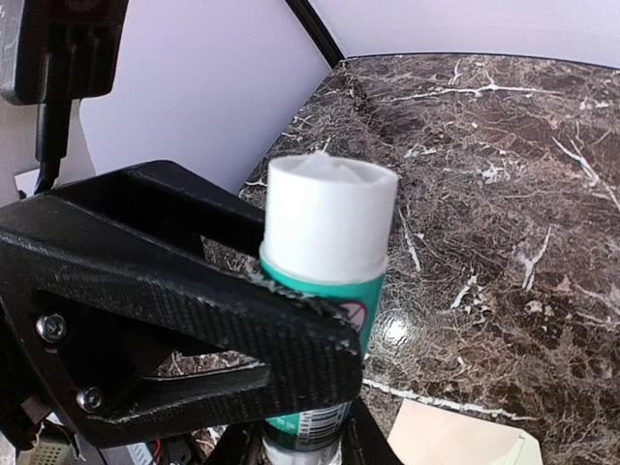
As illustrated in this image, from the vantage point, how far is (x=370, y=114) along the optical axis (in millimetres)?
495

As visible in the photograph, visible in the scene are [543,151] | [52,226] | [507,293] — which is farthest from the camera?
[543,151]

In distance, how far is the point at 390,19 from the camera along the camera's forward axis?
0.514m

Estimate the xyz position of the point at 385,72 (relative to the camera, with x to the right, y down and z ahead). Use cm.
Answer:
(15.1, -29.0, 53.8)

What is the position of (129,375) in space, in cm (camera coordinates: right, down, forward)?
(-4.4, 3.6, 7.1)

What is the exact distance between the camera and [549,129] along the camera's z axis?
1.009 feet

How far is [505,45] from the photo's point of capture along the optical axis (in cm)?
40.4

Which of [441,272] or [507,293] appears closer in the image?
[507,293]

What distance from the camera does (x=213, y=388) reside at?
60mm

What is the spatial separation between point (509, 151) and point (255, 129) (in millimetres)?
445

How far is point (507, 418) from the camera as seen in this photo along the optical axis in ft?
0.677

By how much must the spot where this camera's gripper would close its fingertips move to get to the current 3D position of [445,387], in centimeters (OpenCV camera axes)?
(12.5, 8.2, 15.7)

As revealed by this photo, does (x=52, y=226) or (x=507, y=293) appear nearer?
(x=52, y=226)

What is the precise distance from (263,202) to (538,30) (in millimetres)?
521

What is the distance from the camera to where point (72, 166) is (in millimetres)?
95

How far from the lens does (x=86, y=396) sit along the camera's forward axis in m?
0.060

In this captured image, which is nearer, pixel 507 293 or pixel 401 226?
pixel 507 293

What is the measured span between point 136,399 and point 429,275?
0.985 feet

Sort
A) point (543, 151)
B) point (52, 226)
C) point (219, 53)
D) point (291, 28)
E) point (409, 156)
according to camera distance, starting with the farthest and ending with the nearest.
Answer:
point (291, 28)
point (219, 53)
point (409, 156)
point (543, 151)
point (52, 226)

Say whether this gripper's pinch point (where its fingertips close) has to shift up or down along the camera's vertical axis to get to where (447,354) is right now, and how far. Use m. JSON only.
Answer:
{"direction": "down", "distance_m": 0.056}

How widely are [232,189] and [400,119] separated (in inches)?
12.83

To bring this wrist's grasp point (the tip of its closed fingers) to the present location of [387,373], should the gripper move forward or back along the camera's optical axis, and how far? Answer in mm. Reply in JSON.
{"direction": "forward", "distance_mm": 193}

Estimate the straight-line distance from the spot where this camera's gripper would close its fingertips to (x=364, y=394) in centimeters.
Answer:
22.6

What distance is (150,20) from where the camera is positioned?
0.428 meters

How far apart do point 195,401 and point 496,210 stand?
34.0 cm

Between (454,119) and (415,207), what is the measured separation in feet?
0.489

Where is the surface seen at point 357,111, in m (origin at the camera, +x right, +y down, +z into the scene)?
(0.094, -0.200, 0.517)
